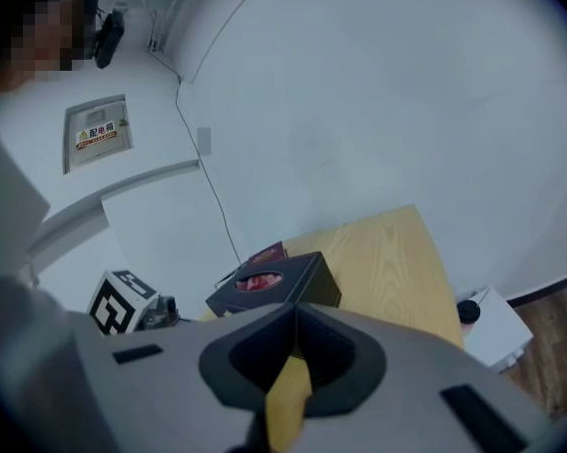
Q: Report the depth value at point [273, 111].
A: About 602 mm
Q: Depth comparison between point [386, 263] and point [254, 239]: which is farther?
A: Point [254, 239]
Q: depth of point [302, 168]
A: About 635 mm
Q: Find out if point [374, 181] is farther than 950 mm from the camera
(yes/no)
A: No
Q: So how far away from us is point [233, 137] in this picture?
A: About 806 mm
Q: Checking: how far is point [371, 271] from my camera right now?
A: About 250 mm
